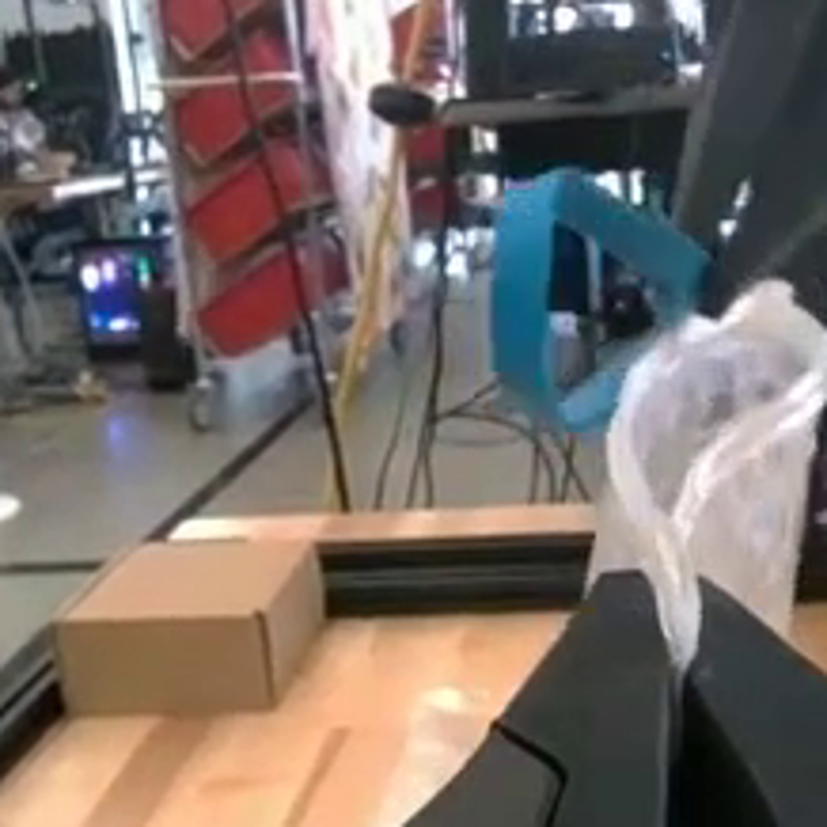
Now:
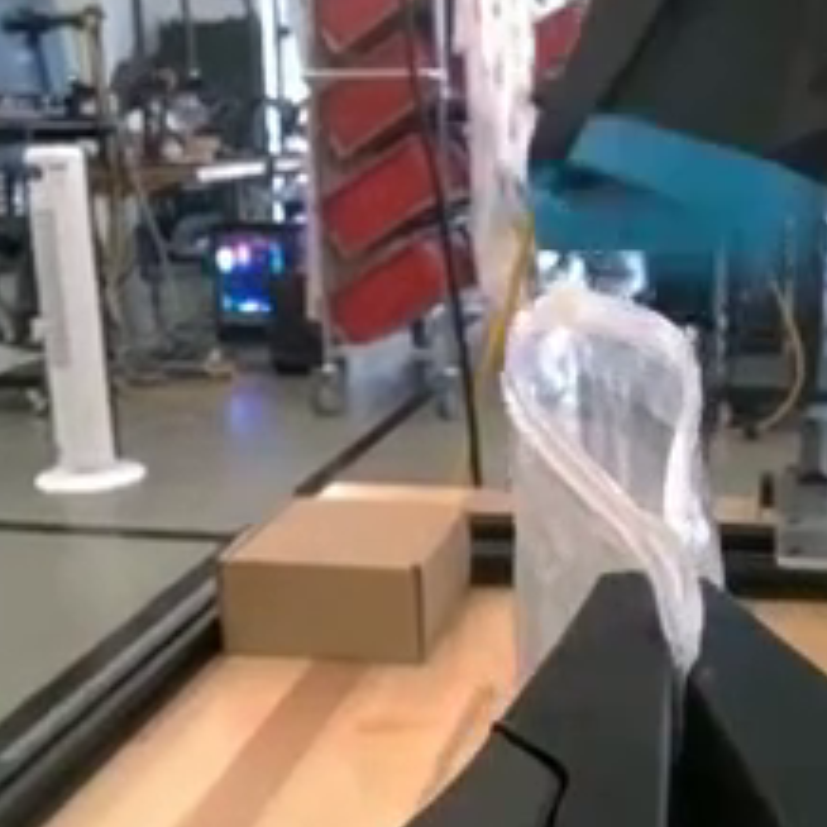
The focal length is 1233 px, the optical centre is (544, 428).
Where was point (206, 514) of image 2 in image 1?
[88, 543]
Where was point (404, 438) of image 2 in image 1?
[287, 448]
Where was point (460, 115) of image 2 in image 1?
[318, 117]
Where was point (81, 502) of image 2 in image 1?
out of view
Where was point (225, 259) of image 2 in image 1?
[90, 277]
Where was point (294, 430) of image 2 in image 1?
[173, 449]
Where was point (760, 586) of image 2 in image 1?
hidden
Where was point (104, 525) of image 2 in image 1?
out of view
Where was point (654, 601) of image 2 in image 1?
on the gripper
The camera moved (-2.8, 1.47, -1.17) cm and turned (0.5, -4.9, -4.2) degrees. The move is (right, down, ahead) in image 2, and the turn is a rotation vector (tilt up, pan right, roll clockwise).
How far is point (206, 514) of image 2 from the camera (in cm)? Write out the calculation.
In image 1: (88, 543)
Lens distortion: small
With the camera's turn undone = (88, 543) rotated by (-0.5, 4.9, 4.2) degrees = (197, 522)
Parallax in x = 197 - 206 = -9 px, too small to triangulate
Depth: about 314.3 cm
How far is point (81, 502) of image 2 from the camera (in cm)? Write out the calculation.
In image 1: out of view, so can't triangulate
Depth: about 324.9 cm
